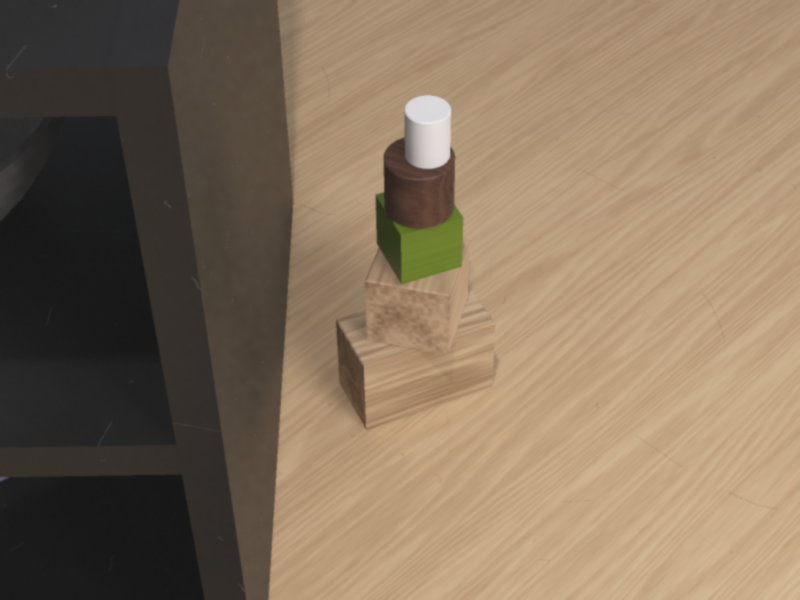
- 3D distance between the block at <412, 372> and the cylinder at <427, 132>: 126mm
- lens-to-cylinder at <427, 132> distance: 571mm
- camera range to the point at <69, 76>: 356mm
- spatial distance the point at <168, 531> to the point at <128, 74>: 295mm
